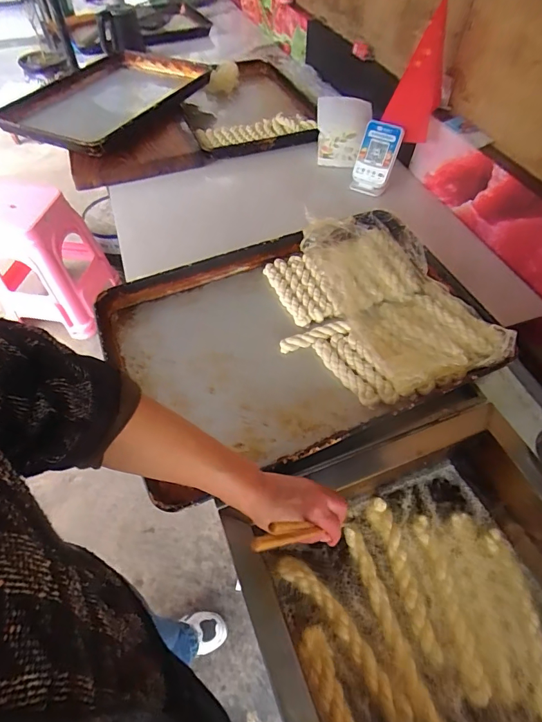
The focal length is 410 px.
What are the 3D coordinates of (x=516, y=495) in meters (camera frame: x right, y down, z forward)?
(0.370, 0.203, 0.617)

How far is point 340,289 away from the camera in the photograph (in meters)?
0.738

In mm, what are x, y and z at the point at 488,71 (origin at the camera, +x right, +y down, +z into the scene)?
(434, -578, 816)

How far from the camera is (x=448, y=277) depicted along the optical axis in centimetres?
74.0

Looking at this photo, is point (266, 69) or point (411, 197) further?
point (266, 69)

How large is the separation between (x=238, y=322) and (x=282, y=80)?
3.676 ft

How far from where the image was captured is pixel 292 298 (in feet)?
2.447

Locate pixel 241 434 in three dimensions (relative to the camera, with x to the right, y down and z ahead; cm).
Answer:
(-4.3, 10.9, 60.7)

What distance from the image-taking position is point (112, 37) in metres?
1.497

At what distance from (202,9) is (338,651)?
2430 millimetres

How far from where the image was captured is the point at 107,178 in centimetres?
110.0

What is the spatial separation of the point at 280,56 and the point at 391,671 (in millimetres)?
1960

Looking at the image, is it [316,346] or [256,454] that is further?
[316,346]

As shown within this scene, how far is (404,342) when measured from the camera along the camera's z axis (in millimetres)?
679

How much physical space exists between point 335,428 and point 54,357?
0.416 m

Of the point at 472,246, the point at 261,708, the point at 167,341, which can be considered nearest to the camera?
the point at 167,341

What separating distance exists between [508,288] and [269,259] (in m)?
0.502

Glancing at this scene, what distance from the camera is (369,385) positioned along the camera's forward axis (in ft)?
2.124

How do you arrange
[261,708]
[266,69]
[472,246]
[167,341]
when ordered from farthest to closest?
1. [266,69]
2. [261,708]
3. [472,246]
4. [167,341]

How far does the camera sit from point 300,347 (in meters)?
0.695

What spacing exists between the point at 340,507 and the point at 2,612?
0.386 m

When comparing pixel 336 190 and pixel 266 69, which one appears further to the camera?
pixel 266 69

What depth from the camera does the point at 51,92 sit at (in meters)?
1.303
